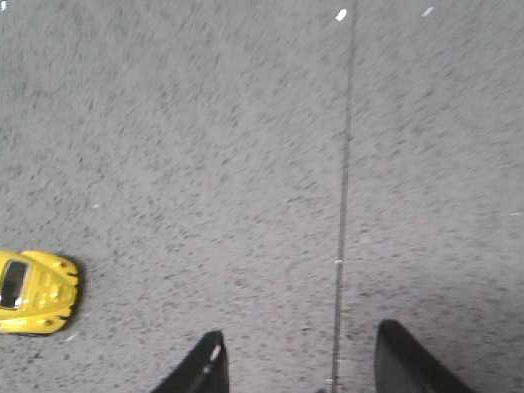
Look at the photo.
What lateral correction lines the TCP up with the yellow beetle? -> 14.7 centimeters to the left
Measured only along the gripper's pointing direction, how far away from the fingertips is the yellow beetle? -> 13.7 centimeters
